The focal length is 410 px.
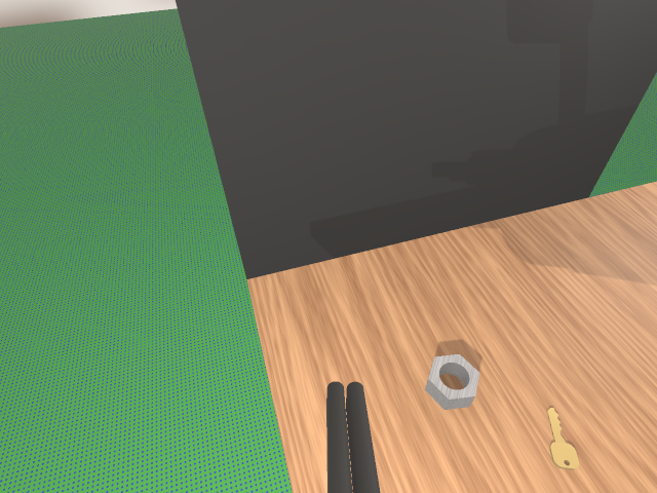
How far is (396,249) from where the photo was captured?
0.477m

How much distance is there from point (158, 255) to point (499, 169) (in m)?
1.243

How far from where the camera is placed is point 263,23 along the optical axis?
582 millimetres

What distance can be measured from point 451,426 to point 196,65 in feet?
1.869

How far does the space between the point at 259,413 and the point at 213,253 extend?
672mm

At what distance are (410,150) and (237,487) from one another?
2.929ft

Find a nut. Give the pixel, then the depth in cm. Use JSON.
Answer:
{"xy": [458, 371], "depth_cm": 35.6}

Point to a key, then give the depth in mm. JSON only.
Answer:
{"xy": [561, 446], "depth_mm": 317}

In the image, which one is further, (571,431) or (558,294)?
(558,294)

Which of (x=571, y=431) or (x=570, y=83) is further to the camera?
(x=570, y=83)

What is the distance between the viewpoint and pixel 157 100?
251.9 centimetres

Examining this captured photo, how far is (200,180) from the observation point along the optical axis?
1.910 meters

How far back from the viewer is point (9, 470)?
3.398ft

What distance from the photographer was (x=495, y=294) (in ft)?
1.400

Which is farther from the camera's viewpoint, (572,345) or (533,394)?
(572,345)

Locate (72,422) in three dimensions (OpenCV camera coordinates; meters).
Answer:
(-0.705, 0.485, 1.119)

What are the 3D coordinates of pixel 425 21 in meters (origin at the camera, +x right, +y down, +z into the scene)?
(0.155, -0.360, 0.649)

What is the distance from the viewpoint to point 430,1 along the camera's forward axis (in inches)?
24.84

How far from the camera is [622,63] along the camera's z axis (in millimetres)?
827
